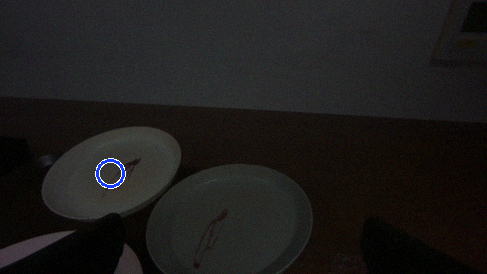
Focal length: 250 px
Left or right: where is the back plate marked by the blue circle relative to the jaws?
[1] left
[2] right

[1] left

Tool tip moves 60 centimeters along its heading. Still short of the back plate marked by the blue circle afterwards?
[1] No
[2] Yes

[1] No

